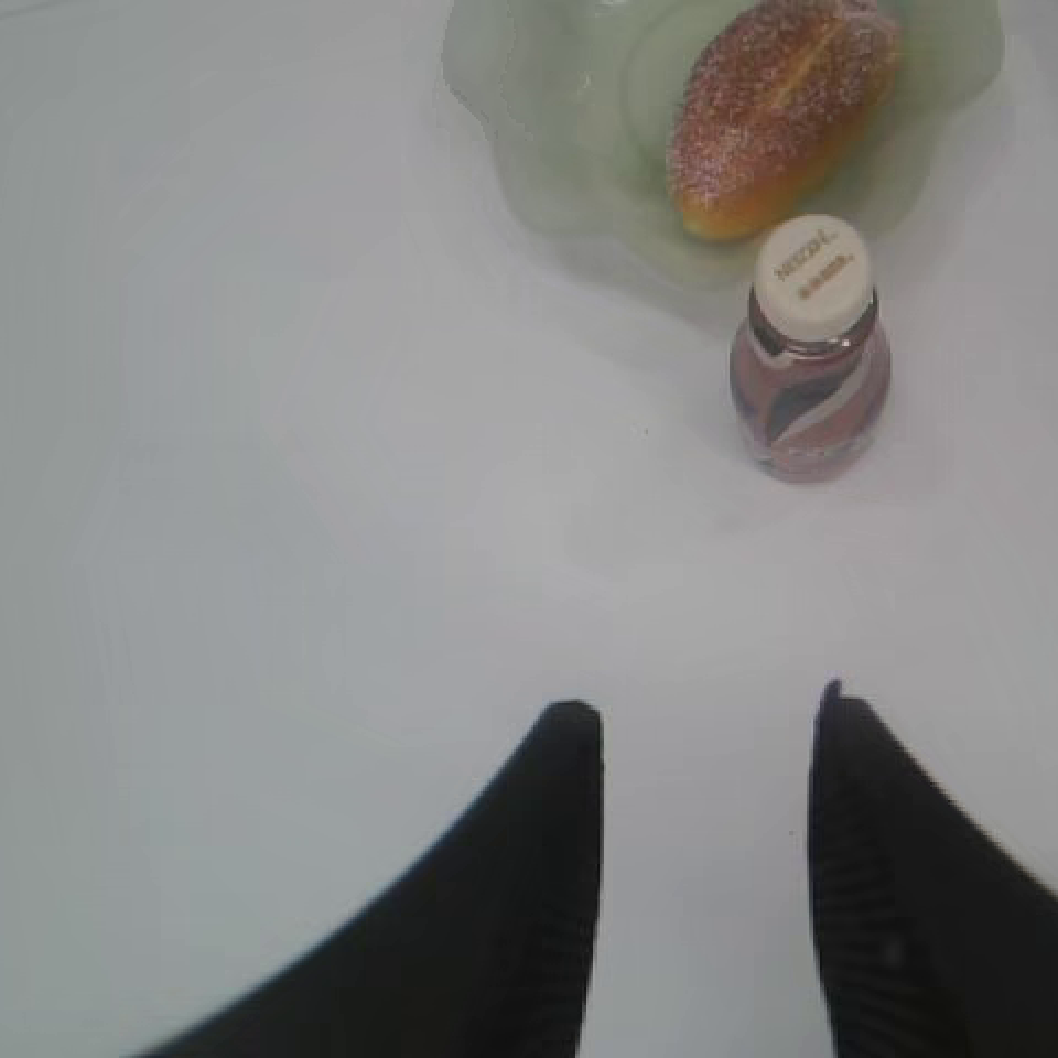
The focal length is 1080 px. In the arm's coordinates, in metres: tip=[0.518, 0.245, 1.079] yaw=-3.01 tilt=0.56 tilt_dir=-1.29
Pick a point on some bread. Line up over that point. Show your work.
Bread: at (787, 87)
Where the gripper would land: (766, 718)
Error right in the image ≈ 0.011 m
Error up in the image ≈ 0.234 m
Image right, in the arm's axes = (cos(yaw), sin(yaw)) = (cos(-3.01), sin(-3.01)) = (-0.991, -0.131)
Image up, in the arm's axes = (-sin(yaw), cos(yaw)) = (0.131, -0.991)
Move = error right × image right + error up × image up = 0.011 × (-0.991, -0.131) + 0.234 × (0.131, -0.991) = (0.020, -0.233) m
New position = tip + move = (0.518, 0.245) + (0.020, -0.233) = (0.538, 0.012) m
Length of the move = √(0.020² + (-0.233)²) = 0.234 m
Lined up before the move (within 0.02 m)? 0.234 ≥ 0.02, so no
